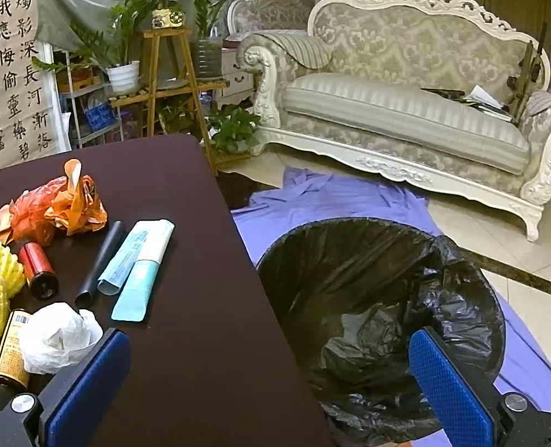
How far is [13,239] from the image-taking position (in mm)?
254

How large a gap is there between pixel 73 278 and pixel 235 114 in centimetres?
154.9

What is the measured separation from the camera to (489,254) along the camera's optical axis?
4.078ft

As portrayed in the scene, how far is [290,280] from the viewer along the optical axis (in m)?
0.392

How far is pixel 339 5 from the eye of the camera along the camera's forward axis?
1938 millimetres

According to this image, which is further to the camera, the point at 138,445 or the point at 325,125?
the point at 325,125

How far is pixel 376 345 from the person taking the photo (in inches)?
16.60

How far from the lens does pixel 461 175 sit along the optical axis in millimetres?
1410

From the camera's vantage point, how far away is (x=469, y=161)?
53.55 inches

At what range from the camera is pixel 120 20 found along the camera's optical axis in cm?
112.9

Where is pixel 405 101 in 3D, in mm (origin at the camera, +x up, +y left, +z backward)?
(571, -599, -1420)

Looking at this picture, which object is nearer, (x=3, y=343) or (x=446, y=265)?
(x=3, y=343)

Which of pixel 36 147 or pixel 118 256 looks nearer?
pixel 118 256

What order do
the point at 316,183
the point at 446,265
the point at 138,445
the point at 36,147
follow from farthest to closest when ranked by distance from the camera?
the point at 316,183, the point at 36,147, the point at 446,265, the point at 138,445

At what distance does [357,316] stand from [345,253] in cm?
9.8

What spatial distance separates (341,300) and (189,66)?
1286mm

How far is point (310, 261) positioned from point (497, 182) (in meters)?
1.373

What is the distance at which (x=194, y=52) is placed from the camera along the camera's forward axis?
137.0 centimetres

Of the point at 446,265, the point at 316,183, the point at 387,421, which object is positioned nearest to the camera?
the point at 387,421

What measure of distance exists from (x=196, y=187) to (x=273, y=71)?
1503 mm

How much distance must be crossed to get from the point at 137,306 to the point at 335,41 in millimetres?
2220

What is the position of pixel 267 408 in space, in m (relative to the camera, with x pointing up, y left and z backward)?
(-0.094, 0.004, -0.154)

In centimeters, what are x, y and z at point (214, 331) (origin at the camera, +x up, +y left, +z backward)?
(-6.4, 3.6, -19.3)
